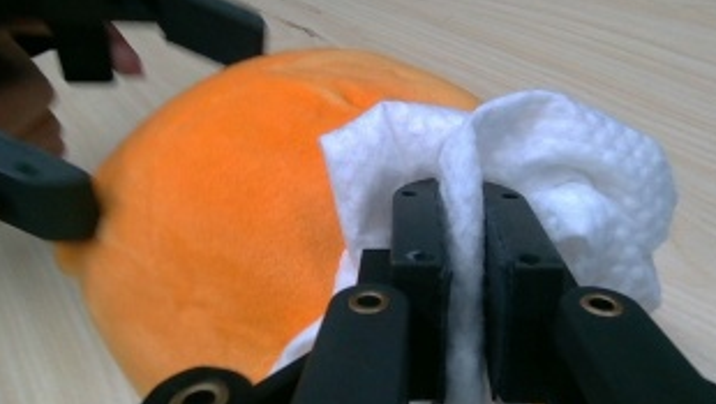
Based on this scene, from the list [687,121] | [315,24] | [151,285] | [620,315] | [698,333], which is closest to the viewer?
[620,315]

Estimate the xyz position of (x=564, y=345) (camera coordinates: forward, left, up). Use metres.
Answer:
(0.063, -0.027, -0.018)

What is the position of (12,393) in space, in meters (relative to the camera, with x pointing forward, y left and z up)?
(0.210, 0.133, -0.074)

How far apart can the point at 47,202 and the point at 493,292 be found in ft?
0.309

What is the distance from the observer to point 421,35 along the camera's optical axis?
333mm

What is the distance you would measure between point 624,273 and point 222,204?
8.8 cm

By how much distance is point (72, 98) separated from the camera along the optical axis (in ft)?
1.249

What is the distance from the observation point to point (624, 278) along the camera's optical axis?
98 millimetres

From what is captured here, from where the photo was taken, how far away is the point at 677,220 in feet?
0.624

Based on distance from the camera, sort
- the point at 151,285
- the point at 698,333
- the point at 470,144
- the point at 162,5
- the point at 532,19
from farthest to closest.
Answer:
the point at 532,19
the point at 162,5
the point at 698,333
the point at 151,285
the point at 470,144

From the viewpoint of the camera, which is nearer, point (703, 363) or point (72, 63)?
point (703, 363)

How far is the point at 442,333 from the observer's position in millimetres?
75

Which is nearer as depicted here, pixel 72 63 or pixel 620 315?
pixel 620 315

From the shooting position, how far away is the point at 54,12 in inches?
6.88

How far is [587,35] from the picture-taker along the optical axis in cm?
29.2

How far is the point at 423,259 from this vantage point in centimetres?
7.3

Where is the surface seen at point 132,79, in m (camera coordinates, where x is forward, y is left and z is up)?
(0.380, 0.164, 0.090)

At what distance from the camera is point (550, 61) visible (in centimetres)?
28.2

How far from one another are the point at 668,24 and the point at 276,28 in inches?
10.69

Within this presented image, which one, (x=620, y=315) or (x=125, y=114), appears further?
(x=125, y=114)

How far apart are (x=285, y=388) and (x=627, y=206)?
78mm

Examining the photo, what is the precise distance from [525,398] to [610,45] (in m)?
0.270

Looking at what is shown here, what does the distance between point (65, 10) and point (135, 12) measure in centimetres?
2.1
